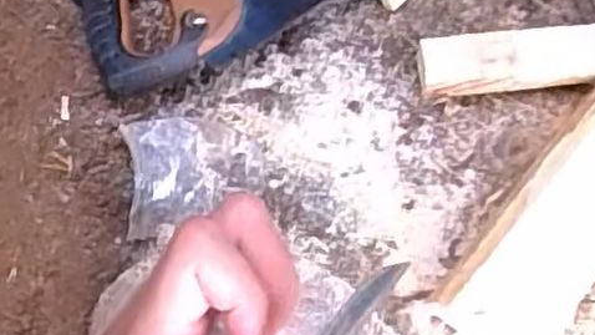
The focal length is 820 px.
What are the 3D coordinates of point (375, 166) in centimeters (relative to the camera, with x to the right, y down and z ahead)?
(5.1, -0.1, 57.0)

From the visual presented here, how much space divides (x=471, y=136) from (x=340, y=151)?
9.0cm

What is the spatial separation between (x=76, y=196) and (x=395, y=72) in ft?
0.801

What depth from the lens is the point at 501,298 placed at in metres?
0.537

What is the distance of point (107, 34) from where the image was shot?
0.561 meters

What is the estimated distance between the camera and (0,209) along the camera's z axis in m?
0.544

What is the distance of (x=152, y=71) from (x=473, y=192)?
0.751 feet

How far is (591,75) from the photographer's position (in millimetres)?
577

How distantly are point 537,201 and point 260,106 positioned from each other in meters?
0.191

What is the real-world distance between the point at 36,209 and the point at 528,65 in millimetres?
345

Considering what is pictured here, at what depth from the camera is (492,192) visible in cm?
56.6

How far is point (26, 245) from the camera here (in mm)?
542

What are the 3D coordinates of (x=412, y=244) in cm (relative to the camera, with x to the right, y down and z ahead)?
(7.3, 5.0, 55.2)

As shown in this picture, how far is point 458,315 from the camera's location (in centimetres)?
53.3

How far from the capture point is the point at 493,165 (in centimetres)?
57.3

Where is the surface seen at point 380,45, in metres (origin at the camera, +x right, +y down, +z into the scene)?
(0.059, -0.090, 0.613)

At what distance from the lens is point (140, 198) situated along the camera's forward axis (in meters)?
0.514

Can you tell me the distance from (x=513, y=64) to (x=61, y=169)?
1.027ft
